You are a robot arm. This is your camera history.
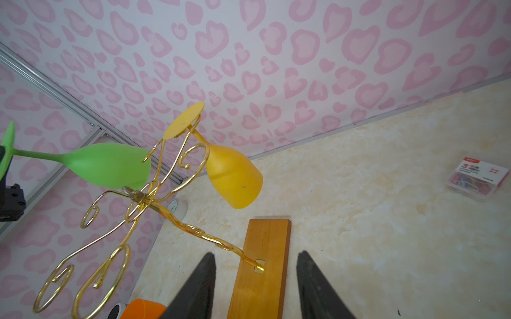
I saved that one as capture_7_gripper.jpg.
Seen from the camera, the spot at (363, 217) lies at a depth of 36.9 centimetres.
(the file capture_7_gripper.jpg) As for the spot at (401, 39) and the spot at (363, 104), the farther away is the spot at (363, 104).
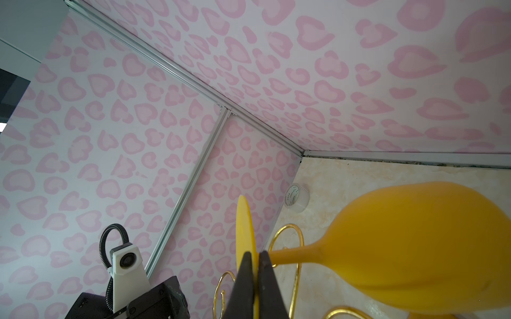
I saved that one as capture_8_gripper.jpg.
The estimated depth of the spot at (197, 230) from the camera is 74.8 centimetres.
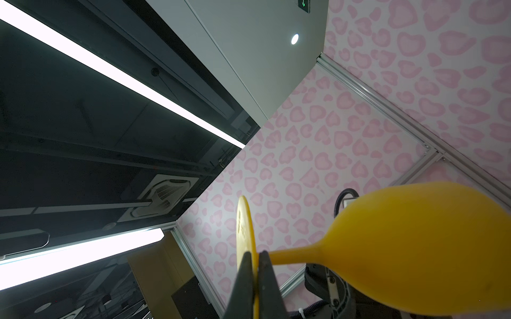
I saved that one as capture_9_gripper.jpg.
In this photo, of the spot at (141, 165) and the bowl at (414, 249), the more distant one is the spot at (141, 165).
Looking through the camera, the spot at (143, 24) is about 159.1 centimetres away.
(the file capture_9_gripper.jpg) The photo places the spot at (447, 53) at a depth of 41.8 centimetres.
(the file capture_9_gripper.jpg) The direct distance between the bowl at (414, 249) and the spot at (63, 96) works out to 263.1 centimetres.
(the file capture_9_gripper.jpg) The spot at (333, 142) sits 75.1 centimetres from the camera.
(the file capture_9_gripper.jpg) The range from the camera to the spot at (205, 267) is 85.4 centimetres.
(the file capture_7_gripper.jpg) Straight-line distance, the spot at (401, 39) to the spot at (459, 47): 11.6 centimetres.
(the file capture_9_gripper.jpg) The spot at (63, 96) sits 174.6 centimetres from the camera.
